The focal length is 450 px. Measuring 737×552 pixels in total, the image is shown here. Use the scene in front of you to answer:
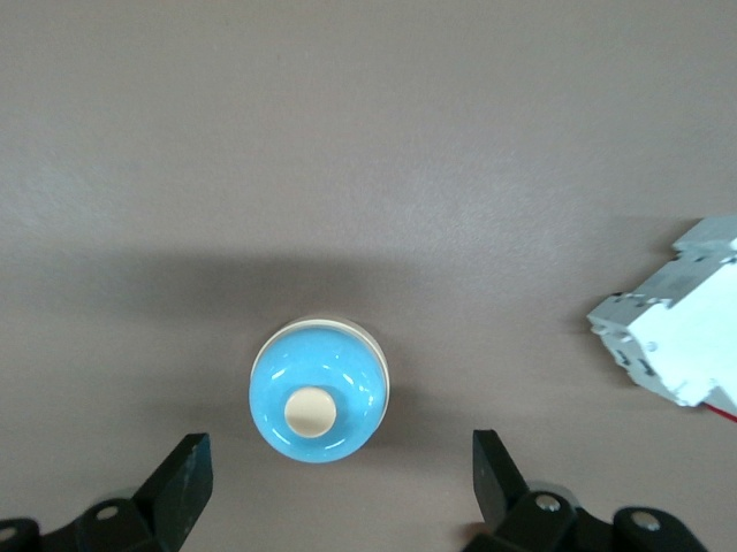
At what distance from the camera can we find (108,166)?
8.01 inches

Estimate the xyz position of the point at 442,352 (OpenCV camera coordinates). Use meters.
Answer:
(0.034, 0.035, 0.209)

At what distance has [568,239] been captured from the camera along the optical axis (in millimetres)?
206

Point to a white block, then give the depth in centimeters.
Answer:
(678, 328), 17.4 centimeters

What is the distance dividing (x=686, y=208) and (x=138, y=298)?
259mm

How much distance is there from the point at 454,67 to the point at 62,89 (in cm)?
17.9

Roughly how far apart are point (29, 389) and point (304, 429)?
0.465 ft

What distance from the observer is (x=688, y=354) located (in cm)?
17.5

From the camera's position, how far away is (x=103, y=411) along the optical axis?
8.26 inches

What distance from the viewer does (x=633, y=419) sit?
0.211m

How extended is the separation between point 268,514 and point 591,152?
0.229 m

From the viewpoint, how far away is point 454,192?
20.5 cm

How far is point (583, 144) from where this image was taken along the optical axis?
203 millimetres

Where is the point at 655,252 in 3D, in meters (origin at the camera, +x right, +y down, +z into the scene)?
(0.133, -0.012, 0.206)

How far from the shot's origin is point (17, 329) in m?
0.207
